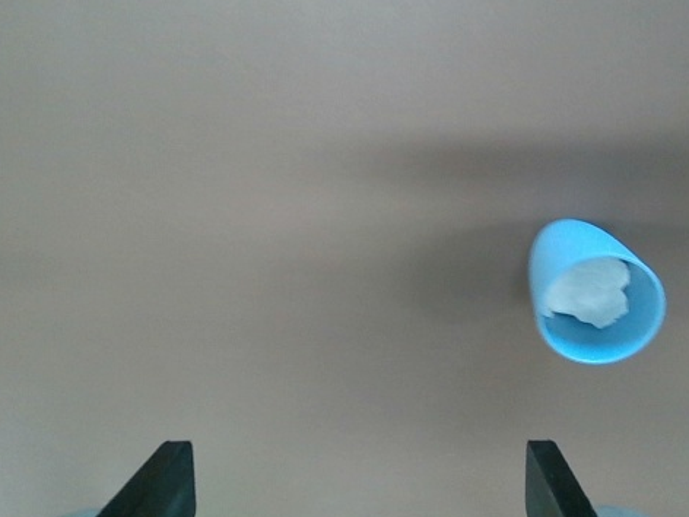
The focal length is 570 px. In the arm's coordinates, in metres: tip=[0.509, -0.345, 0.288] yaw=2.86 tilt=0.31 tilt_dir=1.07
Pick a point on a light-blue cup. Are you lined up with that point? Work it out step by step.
Light-blue cup: pixel (570, 241)
Where the gripper would land: (408, 175)
Gap right in the image ≈ 0.113 m
Gap up in the image ≈ -0.031 m
Image right, in the arm's axes = (cos(yaw), sin(yaw)) = (cos(2.86), sin(2.86)) = (-0.961, 0.278)
Image up, in the arm's axes = (-sin(yaw), cos(yaw)) = (-0.278, -0.961)
Move = gap right × image right + gap up × image up = 0.113 × (-0.961, 0.278) + (-0.031) × (-0.278, -0.961) = (-0.100, 0.061) m
New position = tip + move = (0.509, -0.345) + (-0.100, 0.061) = (0.409, -0.284) m
Distance to move = √((-0.100)² + 0.061²) = 0.117 m
Lined up (within 0.02 m)? 0.117 ≥ 0.02, so no
